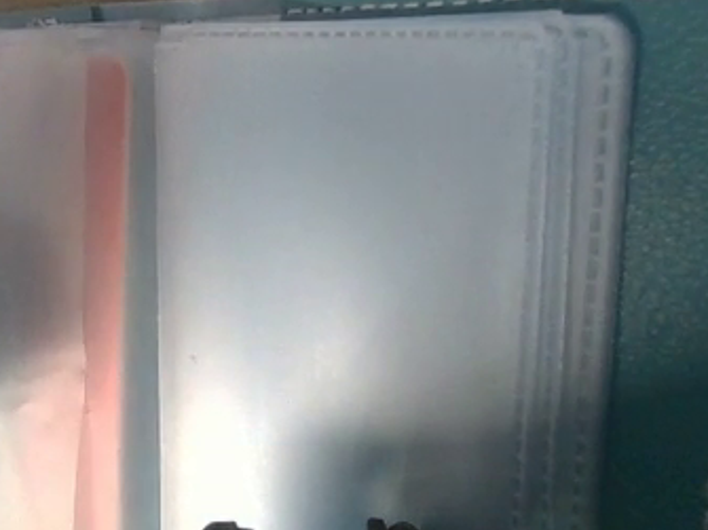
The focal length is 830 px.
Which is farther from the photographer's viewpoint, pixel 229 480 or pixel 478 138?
pixel 229 480

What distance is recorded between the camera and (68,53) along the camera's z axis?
0.119 m

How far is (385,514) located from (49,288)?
2.66 inches

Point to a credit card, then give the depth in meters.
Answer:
(108, 341), 0.123 meters

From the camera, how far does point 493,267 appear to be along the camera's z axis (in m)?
0.080

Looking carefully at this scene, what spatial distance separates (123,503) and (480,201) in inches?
3.11

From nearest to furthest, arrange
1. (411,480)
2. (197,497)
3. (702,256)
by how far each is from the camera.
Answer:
(702,256) < (411,480) < (197,497)

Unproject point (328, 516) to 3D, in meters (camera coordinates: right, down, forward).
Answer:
(-0.003, 0.031, 0.100)

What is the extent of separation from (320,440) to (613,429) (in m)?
0.036

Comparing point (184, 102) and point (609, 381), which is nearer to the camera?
point (609, 381)

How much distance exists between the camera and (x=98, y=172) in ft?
0.388

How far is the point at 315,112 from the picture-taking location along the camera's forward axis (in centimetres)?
9.1

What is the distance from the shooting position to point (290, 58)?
3.62 inches

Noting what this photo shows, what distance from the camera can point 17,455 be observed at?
0.136m

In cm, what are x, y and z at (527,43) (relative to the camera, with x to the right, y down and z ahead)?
(1.5, -2.0, 7.4)

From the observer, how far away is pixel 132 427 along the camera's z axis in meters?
0.122

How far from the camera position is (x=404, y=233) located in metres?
0.086
